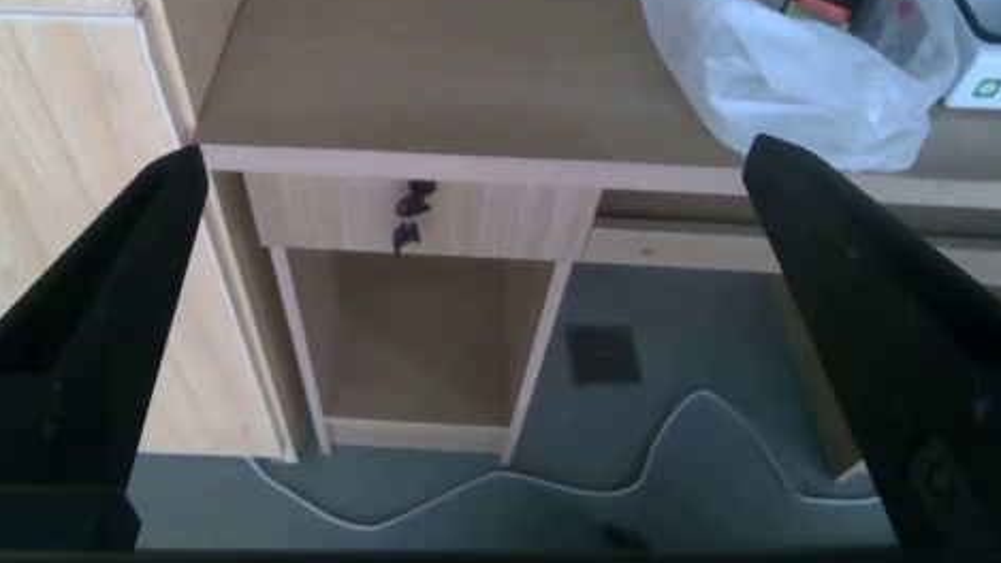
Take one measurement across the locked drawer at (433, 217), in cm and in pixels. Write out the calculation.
True size ≈ 27.1 cm
Edge pixels: (255, 209), (590, 225)
Size in the image = √((590 − 255)² + (225 − 209)²) = 335 px
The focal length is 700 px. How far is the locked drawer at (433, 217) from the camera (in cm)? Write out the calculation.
Depth = focal length × true size ÷ size in the image = 700 × 27.1 ÷ 335 = 56.6 cm
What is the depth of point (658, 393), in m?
1.05
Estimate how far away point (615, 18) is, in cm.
59.6
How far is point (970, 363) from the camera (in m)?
0.08
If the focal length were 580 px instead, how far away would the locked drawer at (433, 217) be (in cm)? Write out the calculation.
Depth = focal length × true size ÷ size in the image = 580 × 27.1 ÷ 335 = 46.9 cm
